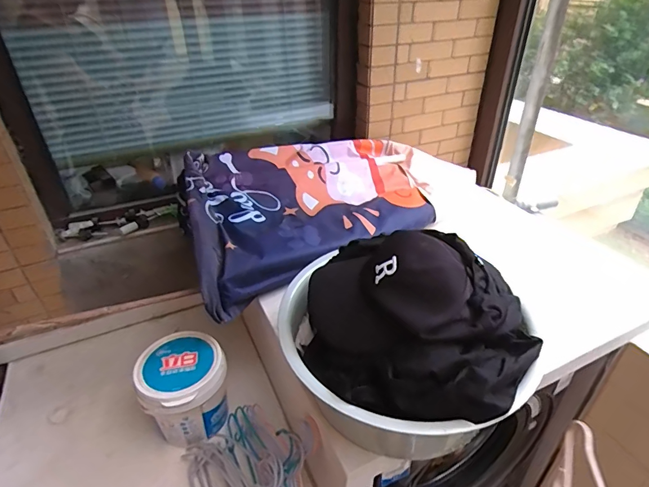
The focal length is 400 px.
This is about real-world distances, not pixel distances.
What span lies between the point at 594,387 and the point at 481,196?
0.60 meters

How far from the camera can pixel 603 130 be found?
195.2 centimetres

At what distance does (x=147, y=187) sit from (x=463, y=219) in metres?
0.95

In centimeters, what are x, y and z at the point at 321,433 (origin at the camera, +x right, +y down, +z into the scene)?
(-0.4, 30.2, 64.3)

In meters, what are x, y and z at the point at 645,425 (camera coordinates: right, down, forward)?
(0.761, 0.431, 0.959)

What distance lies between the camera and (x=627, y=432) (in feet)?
3.25

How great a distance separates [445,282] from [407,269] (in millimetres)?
50

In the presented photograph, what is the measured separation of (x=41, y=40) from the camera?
3.706 feet

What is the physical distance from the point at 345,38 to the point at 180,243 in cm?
69.9

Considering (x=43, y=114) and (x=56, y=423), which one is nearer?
(x=56, y=423)

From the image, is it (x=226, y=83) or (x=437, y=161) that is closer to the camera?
(x=437, y=161)

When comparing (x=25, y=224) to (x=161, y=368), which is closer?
(x=161, y=368)

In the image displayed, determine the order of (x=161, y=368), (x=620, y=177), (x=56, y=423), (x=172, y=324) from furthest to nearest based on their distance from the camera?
(x=620, y=177)
(x=172, y=324)
(x=56, y=423)
(x=161, y=368)

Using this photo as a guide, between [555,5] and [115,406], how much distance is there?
4.996ft

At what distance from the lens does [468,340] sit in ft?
1.63

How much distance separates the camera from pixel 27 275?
1.06m

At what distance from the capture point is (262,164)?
104.8 cm

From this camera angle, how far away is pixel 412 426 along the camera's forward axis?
483 millimetres

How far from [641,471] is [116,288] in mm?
1430

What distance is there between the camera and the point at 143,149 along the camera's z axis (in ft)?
4.16

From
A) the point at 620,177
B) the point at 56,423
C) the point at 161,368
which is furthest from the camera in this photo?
the point at 620,177

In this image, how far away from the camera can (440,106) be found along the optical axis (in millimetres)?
1239

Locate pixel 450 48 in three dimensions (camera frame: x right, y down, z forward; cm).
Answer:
(35.4, -54.9, 113.6)
